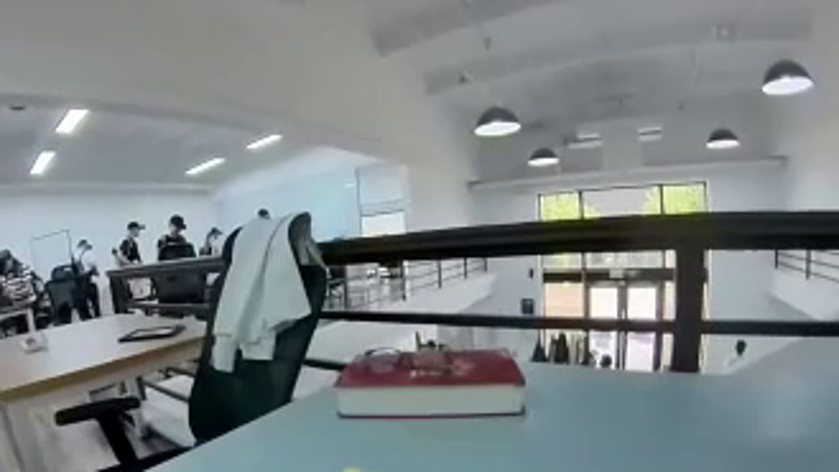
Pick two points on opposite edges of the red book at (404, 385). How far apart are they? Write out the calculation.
Real span ≈ 26.7 cm
Edge pixels: (337, 387), (523, 382)
Span in the image = √((523 - 337)² + (387 - 382)²) = 186 px
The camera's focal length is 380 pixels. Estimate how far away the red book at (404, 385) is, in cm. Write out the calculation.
Distance = focal length · real span / span in the image = 380 · 26.7 / 186 = 54.5 cm
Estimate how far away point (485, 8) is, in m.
3.661
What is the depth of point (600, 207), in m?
5.797
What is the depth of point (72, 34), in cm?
192.2
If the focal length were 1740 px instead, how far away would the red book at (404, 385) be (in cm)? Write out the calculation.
Distance = focal length · real span / span in the image = 1740 · 26.7 / 186 = 249.8 cm
